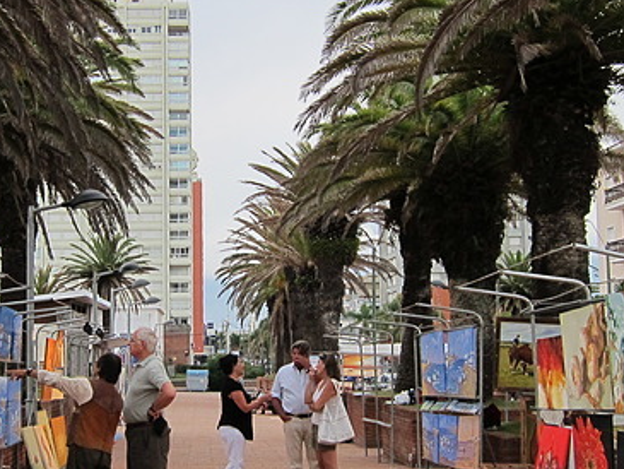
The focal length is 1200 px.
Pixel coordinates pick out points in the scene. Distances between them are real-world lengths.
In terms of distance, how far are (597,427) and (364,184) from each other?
45.8ft

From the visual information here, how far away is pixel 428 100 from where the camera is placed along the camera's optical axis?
19249 millimetres

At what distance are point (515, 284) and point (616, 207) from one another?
50.4 m

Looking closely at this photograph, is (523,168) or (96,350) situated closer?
(523,168)

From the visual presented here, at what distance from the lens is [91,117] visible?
23770 mm

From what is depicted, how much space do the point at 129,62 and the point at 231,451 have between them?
41.1 ft

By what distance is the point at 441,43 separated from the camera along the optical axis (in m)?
14.1

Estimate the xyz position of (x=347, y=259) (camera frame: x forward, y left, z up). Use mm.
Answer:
(34459, -1018, -710)

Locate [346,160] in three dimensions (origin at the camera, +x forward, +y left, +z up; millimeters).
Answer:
(20889, -587, 1287)

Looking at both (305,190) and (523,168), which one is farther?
(305,190)

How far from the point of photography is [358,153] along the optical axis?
21072 millimetres

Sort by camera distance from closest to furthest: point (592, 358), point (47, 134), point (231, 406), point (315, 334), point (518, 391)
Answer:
point (592, 358) → point (231, 406) → point (518, 391) → point (47, 134) → point (315, 334)

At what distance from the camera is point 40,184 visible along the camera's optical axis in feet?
81.9

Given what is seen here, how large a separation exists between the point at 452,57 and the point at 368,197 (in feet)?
25.7

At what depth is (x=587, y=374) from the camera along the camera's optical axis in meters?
10.6

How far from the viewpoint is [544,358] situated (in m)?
12.5

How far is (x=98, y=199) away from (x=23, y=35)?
4.55 metres

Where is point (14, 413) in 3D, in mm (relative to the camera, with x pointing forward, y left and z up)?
(15305, 3827, -2300)

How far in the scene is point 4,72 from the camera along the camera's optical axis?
1514 centimetres

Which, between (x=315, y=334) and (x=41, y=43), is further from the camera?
(x=315, y=334)

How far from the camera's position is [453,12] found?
14.0 metres

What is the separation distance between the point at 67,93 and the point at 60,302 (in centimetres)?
865

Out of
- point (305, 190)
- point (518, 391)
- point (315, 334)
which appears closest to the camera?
point (518, 391)
